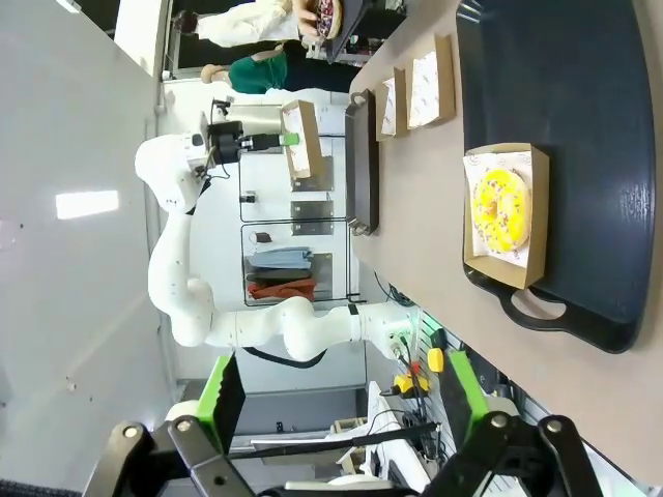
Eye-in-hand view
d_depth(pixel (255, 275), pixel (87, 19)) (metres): 2.25
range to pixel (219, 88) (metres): 4.01
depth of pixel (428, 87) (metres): 0.60
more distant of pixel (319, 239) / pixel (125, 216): pixel (319, 239)
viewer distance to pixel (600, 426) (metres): 0.26
